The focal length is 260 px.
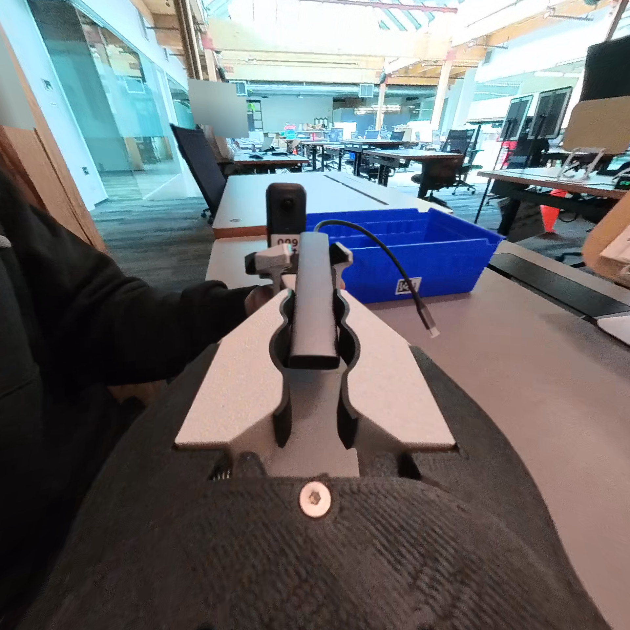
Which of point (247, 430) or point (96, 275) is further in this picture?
point (96, 275)

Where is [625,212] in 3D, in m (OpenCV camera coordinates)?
(0.391, -0.129, 0.333)

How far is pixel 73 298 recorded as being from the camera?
30.7 cm

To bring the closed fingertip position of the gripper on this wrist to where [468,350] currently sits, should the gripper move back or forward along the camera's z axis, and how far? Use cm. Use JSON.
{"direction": "forward", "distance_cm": 19.8}

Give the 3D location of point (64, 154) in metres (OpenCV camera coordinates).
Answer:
(-3.296, -2.116, 3.482)

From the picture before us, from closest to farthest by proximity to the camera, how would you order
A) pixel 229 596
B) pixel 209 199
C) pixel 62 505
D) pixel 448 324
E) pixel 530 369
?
pixel 229 596, pixel 62 505, pixel 530 369, pixel 448 324, pixel 209 199

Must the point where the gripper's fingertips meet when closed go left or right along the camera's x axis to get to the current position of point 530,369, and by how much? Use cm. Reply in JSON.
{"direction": "right", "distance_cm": 26.2}

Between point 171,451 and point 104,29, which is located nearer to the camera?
point 171,451

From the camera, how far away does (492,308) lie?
43.3cm

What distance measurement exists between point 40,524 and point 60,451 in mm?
53

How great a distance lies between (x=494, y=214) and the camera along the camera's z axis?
145.90 inches

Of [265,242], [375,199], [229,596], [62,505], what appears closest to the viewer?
[229,596]

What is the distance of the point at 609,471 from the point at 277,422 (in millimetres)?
320

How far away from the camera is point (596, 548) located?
0.599 ft

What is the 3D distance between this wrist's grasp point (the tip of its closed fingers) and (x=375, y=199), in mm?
1008

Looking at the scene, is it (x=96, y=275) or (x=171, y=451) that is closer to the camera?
(x=171, y=451)

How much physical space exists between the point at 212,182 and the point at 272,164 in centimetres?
179.0

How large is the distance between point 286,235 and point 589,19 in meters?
7.643

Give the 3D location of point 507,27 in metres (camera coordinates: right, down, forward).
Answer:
(3.625, -5.427, 4.987)

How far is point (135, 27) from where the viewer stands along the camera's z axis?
4.509 metres

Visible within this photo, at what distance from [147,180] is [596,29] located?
7.966 meters

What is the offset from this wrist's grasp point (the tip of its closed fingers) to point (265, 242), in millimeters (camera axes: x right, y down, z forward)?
(-132, -177, 548)

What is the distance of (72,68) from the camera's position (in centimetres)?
367.5

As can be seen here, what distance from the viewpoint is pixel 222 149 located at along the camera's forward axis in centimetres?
270.8

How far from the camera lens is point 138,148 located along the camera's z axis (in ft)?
15.267

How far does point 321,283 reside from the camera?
0.143 m
